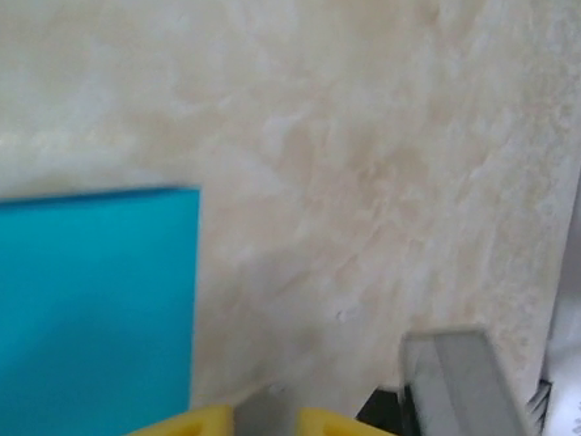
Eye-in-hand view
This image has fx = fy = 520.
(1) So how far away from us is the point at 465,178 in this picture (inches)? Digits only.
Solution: 13.0
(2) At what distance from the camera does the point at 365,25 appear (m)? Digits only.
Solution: 0.220
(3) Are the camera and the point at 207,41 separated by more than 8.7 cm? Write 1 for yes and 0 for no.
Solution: 1
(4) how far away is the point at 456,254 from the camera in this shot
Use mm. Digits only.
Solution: 343
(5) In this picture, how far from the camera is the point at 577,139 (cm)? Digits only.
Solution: 53.8
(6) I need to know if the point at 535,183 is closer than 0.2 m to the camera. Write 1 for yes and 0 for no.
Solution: 0
